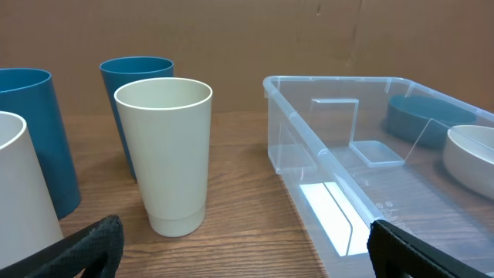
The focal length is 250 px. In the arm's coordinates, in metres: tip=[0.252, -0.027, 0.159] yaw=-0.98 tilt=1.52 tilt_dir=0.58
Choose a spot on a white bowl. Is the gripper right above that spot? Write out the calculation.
White bowl: pixel (468, 149)
Where the gripper would land: below the image
Offset right in the image: about 0.313 m
Offset up in the image: about 0.227 m
Image right, in the arm's axes = (cos(yaw), sin(yaw)) = (cos(-0.98), sin(-0.98)) = (0.557, -0.830)
Image up, in the arm's axes = (-sin(yaw), cos(yaw)) = (0.830, 0.557)
Move = offset right * image right + offset up * image up = 0.313 * (0.557, -0.830) + 0.227 * (0.830, 0.557) = (0.363, -0.133) m
Goal = tip + move = (0.252, -0.027) + (0.363, -0.133) = (0.615, -0.160) m
Distance to move = sqrt(0.363^2 + (-0.133)^2) = 0.387 m
Lined up (within 0.02 m)? 0.387 >= 0.02, so no
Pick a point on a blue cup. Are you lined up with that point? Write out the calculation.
Blue cup: pixel (120, 74)
Where the gripper would land: below the image
Offset right in the image: about -0.146 m
Offset up in the image: about 0.221 m
Image right, in the arm's axes = (cos(yaw), sin(yaw)) = (cos(-0.98), sin(-0.98)) = (0.557, -0.830)
Image up, in the arm's axes = (-sin(yaw), cos(yaw)) = (0.830, 0.557)
Move = offset right * image right + offset up * image up = -0.146 * (0.557, -0.830) + 0.221 * (0.830, 0.557) = (0.102, 0.244) m
Goal = tip + move = (0.252, -0.027) + (0.102, 0.244) = (0.354, 0.217) m
Distance to move = sqrt(0.102^2 + 0.244^2) = 0.264 m
Lined up (within 0.02 m)? 0.264 >= 0.02, so no
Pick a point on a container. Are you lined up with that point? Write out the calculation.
Container: pixel (360, 169)
Where the gripper would land: below the image
Offset right in the image: about 0.205 m
Offset up in the image: about 0.283 m
Image right, in the arm's axes = (cos(yaw), sin(yaw)) = (cos(-0.98), sin(-0.98)) = (0.557, -0.830)
Image up, in the arm's axes = (-sin(yaw), cos(yaw)) = (0.830, 0.557)
Move = offset right * image right + offset up * image up = 0.205 * (0.557, -0.830) + 0.283 * (0.830, 0.557) = (0.349, -0.013) m
Goal = tip + move = (0.252, -0.027) + (0.349, -0.013) = (0.601, -0.040) m
Distance to move = sqrt(0.349^2 + (-0.013)^2) = 0.349 m
Lined up (within 0.02 m)? 0.349 >= 0.02, so no
